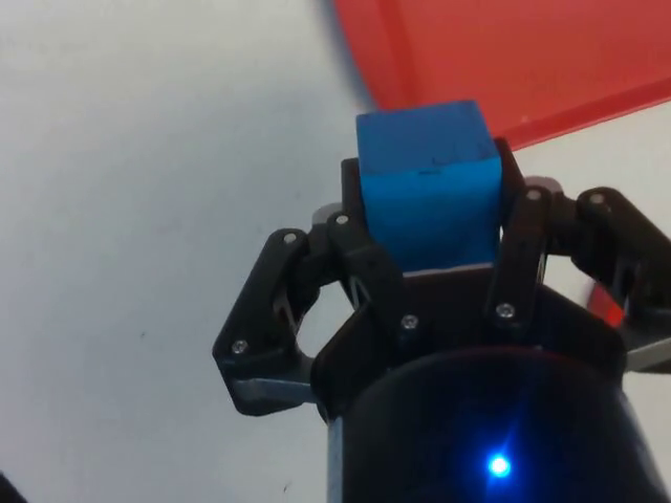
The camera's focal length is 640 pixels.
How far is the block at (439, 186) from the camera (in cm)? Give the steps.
Physical size ≈ 4.1 cm
Endpoints: (362, 196), (500, 179)
Size in the image = √((500 - 362)² + (196 - 179)²) = 139 px
Distance from the camera = focal length × physical size / size in the image = 640 × 4.1 / 139 = 18.9 cm
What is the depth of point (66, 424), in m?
0.55
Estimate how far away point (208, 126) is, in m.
0.41
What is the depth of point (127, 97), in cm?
39.0
